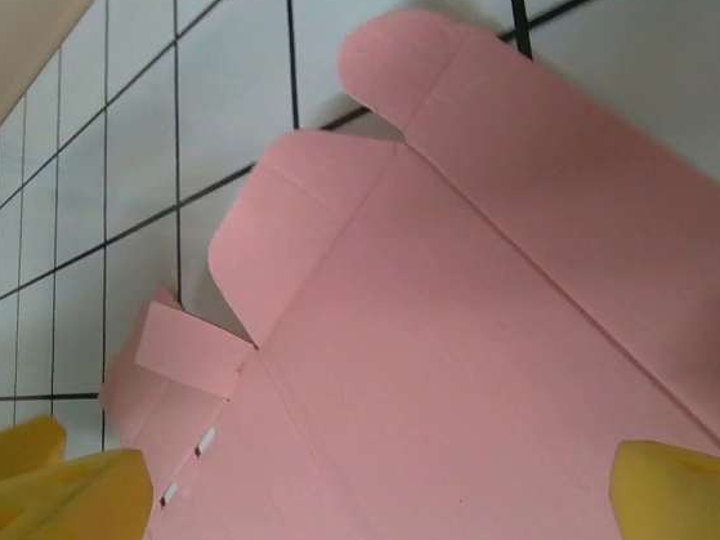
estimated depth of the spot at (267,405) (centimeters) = 21.1
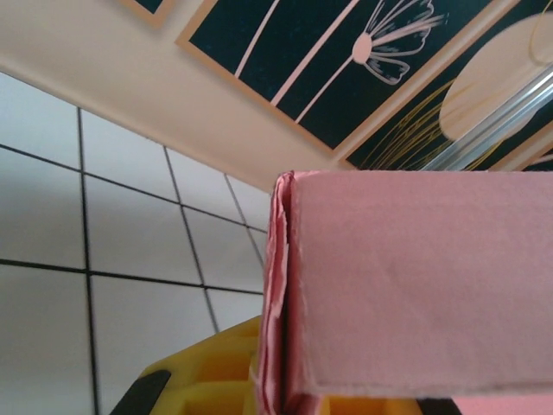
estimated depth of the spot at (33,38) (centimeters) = 31.2
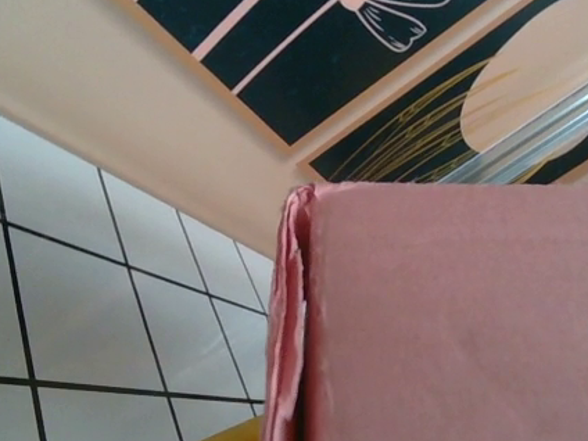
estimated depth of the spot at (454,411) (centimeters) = 4.8
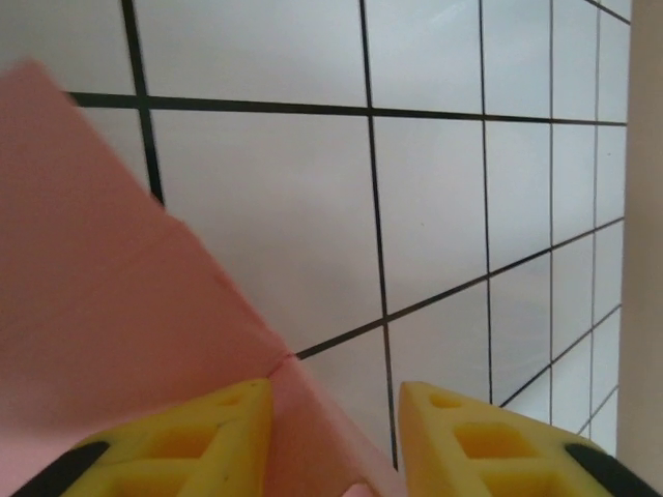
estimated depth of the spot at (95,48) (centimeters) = 11.6
